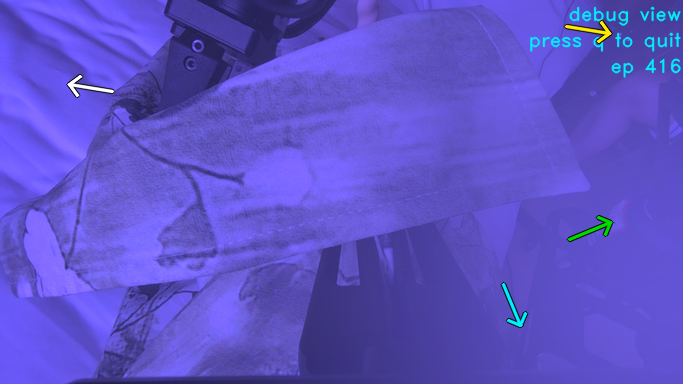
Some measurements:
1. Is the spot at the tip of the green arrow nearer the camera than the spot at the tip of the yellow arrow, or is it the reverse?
The spot at the tip of the green arrow
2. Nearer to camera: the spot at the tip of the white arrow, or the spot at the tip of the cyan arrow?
The spot at the tip of the white arrow
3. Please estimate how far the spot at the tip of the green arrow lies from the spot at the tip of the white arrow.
Around 21.0 inches
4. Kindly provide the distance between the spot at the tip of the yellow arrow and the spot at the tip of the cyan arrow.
Around 38.2 inches
